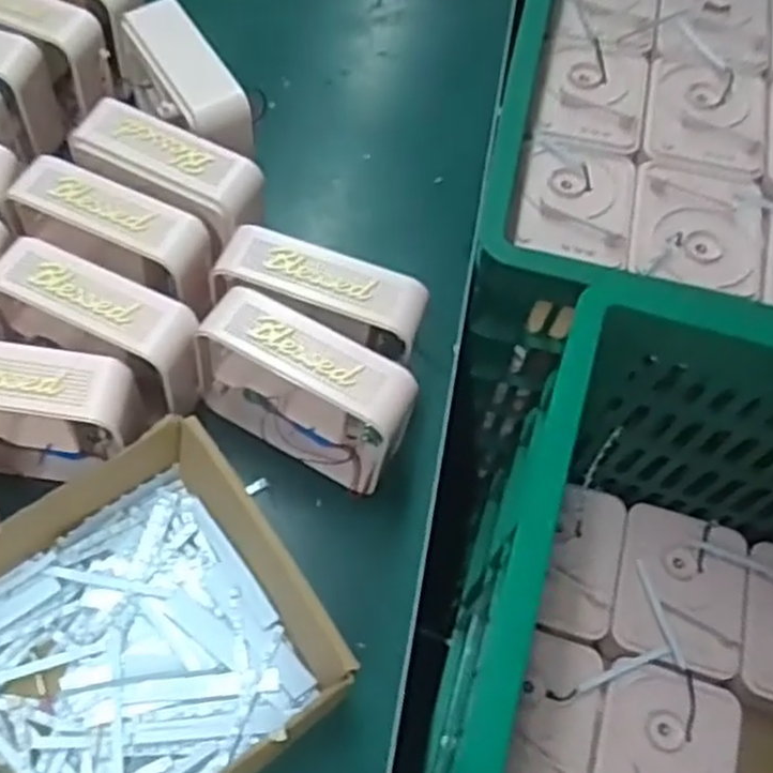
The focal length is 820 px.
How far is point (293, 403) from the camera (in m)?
0.47
